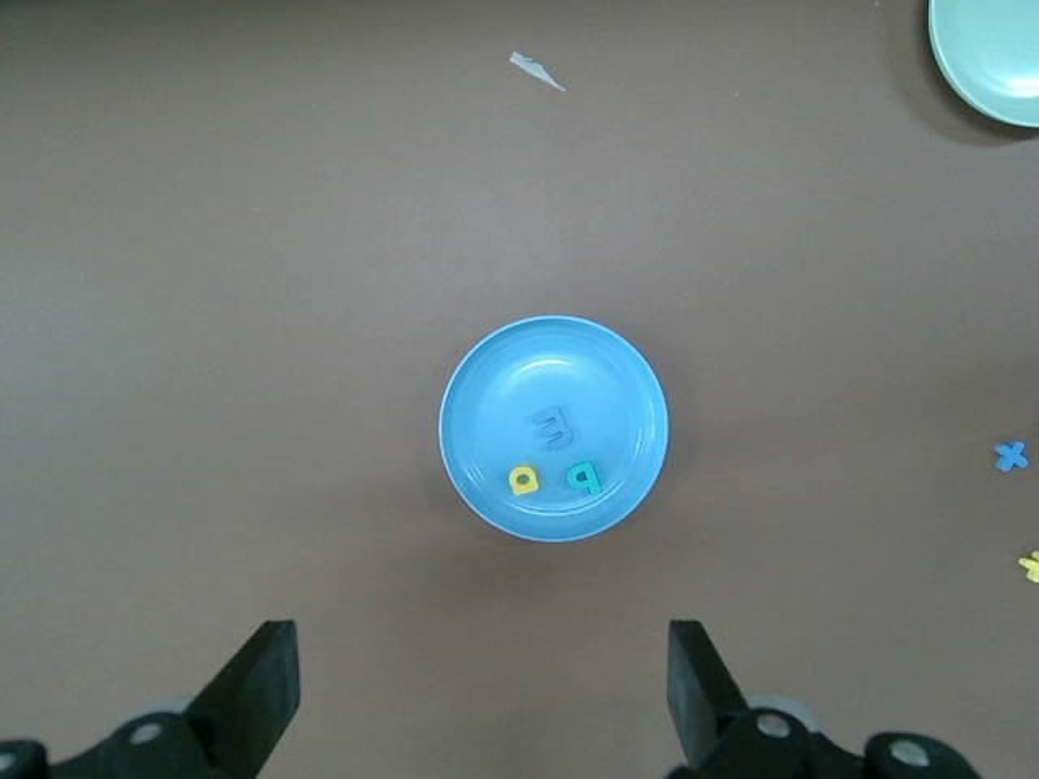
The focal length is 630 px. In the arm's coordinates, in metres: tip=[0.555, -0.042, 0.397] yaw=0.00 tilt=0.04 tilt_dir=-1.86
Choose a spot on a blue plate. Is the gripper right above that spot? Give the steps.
Blue plate: pixel (554, 413)
Where the gripper would land: (518, 408)
Gap right in the image ≈ 0.032 m
Gap up in the image ≈ -0.005 m
Image right, in the arm's axes = (cos(yaw), sin(yaw)) = (cos(0.00), sin(0.00)) = (1.000, 0.000)
Image up, in the arm's axes = (-sin(yaw), cos(yaw)) = (0.000, 1.000)
Move = gap right × image right + gap up × image up = 0.032 × (1.000, 0.000) + (-0.005) × (0.000, 1.000) = (0.032, -0.005) m
Goal = tip + move = (0.555, -0.042) + (0.032, -0.005) = (0.587, -0.047) m
Distance to move = √(0.032² + (-0.005)²) = 0.032 m
Lined up (within 0.02 m)? 0.032 ≥ 0.02, so no
